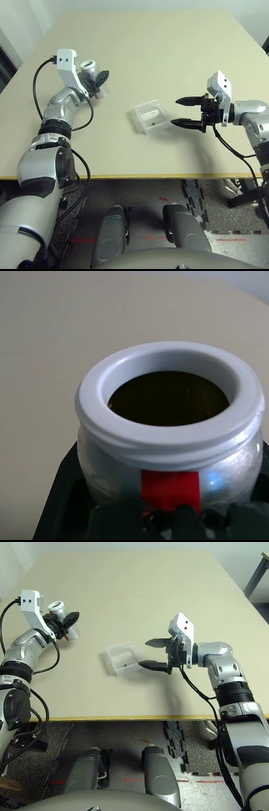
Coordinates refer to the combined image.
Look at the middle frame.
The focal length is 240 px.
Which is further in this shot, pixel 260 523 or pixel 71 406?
pixel 71 406

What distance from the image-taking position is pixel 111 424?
0.063 metres

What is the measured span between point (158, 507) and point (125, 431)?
0.022m

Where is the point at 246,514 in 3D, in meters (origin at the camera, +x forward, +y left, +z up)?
(0.059, -0.028, -0.027)

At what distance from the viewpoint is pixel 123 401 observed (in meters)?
0.095

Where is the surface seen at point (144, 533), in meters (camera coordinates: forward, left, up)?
(0.057, -0.002, -0.031)

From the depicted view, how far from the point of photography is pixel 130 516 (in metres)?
0.061

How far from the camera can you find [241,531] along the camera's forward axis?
0.182 feet

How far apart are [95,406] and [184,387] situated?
37mm

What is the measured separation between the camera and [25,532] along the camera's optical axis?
18.6cm

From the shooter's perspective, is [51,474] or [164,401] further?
[51,474]

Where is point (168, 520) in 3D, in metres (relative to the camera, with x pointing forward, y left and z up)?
(0.061, -0.009, -0.030)

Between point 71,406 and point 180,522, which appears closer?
point 180,522

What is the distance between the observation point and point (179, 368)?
0.087 m

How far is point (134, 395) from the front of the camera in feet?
0.309

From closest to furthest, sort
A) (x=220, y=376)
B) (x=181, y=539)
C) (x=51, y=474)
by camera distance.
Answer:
(x=181, y=539) < (x=220, y=376) < (x=51, y=474)

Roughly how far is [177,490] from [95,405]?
3.2 centimetres

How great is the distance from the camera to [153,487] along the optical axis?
6.2 centimetres

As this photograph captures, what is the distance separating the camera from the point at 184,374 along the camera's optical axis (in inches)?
3.46

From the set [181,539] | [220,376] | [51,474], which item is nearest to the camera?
[181,539]

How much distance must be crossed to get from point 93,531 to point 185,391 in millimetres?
56

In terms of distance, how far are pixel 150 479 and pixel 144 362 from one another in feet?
0.140

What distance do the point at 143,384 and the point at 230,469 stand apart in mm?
43
